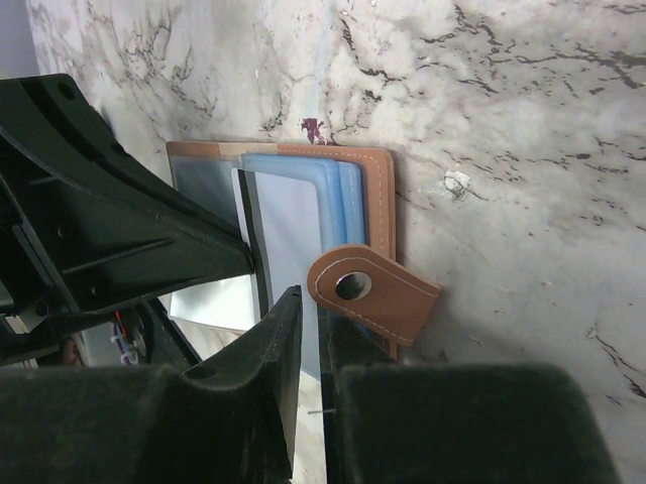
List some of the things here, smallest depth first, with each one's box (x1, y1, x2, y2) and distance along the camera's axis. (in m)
1. brown leather wallet: [167, 141, 396, 260], 0.121 m
2. brown leather wallet: [307, 245, 441, 347], 0.122 m
3. white card: [232, 169, 322, 378], 0.153 m

